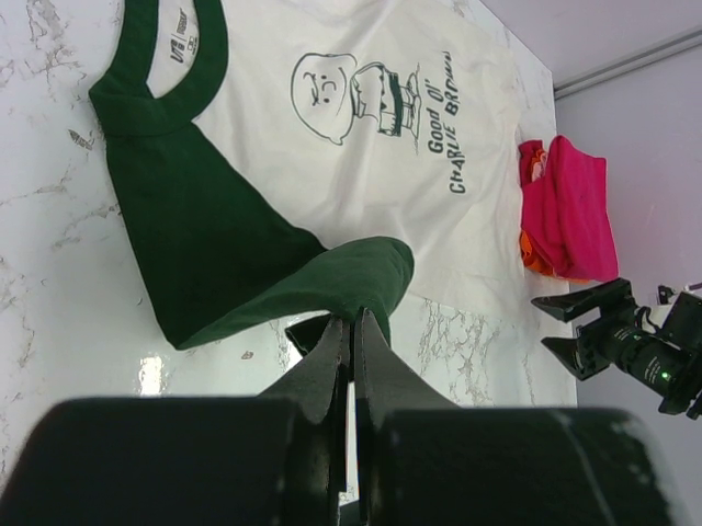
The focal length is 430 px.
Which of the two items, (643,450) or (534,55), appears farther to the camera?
(534,55)

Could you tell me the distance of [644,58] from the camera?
0.82 metres

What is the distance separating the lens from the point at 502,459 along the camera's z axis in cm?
3.1

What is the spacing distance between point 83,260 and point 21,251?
3.2cm

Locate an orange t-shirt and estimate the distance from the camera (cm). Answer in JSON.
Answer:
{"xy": [532, 258], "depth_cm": 68.9}

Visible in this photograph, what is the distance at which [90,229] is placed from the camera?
0.907 ft

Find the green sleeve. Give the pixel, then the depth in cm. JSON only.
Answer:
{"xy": [218, 253], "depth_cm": 33.1}

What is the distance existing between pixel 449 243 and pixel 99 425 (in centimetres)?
54.1

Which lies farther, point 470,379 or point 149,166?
point 470,379

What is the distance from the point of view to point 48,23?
273mm

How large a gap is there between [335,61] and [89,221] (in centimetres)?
29.3

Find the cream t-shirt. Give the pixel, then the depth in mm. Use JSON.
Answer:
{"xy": [274, 164], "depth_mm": 380}

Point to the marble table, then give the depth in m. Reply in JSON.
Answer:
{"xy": [56, 274], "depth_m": 0.261}

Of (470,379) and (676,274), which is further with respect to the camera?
(676,274)

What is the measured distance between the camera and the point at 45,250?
259 millimetres

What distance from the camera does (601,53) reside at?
83.4 centimetres

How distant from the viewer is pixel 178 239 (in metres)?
0.31

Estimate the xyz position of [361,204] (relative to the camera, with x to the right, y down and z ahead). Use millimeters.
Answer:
(5, -64, 451)

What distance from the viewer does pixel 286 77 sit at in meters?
0.40

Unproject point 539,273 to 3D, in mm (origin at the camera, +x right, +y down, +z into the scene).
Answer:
(315, 14, 738)

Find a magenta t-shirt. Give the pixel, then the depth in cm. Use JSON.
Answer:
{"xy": [577, 214], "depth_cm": 69.1}

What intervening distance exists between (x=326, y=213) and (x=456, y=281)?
0.22 meters
